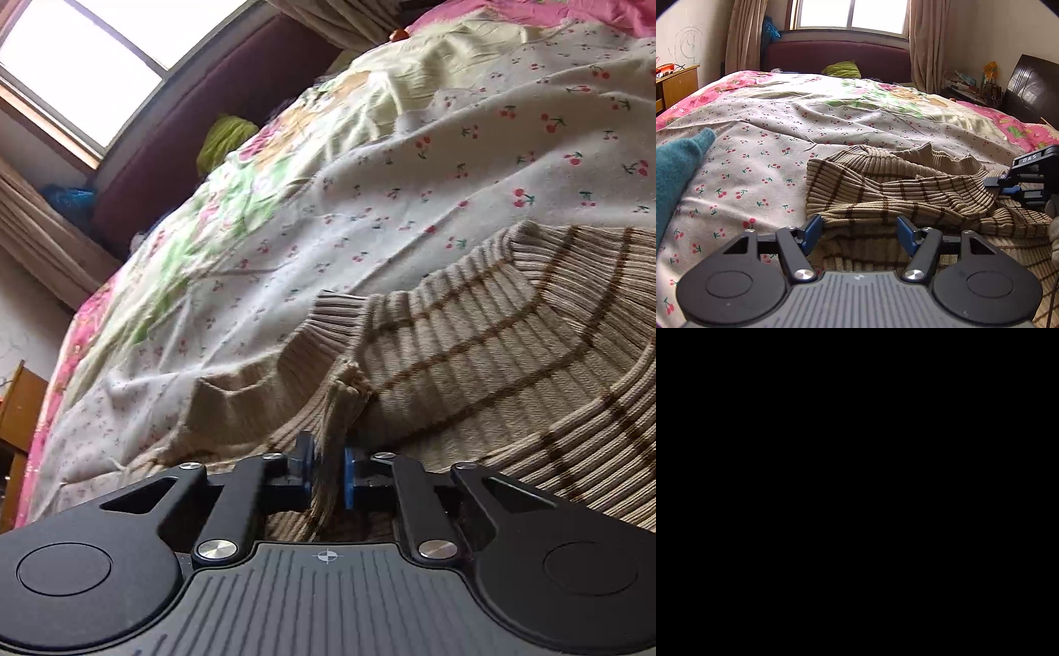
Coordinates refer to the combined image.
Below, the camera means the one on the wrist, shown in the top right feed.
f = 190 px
Does the sweater @ [908, 192] sit beyond the 10 cm mark from the camera? Answer in JSON.
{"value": true}
How much distance separates the camera from the bed @ [769, 151] in cm? Answer in JSON.
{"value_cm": 26.8}
Tell me if pixel [743, 220] is nearer to the camera than 40 cm. Answer in JSON.
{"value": true}
Tell which is farther away: pixel [903, 196] or pixel [794, 63]. Answer in JSON.
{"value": "pixel [794, 63]"}
What's nearer the camera in this picture, pixel [812, 238] or pixel [783, 127]? Answer in JSON.
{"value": "pixel [812, 238]"}
Checking: how far is pixel [947, 226] from my camera right now in cm? Answer in JSON.
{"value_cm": 17.7}
Tell me how far it is between pixel [783, 127] and pixel [743, 220]. Measure in cm. Answer in JSON.
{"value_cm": 21.5}
Taking 50 cm as the threshold, is pixel [958, 177] beyond it from the camera? Answer in JSON.
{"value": false}
